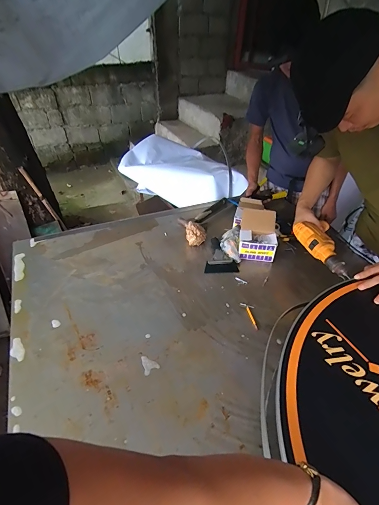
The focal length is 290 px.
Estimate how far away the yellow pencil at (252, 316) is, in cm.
86.7
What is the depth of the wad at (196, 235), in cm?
112.8
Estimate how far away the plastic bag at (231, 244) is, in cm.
109.9
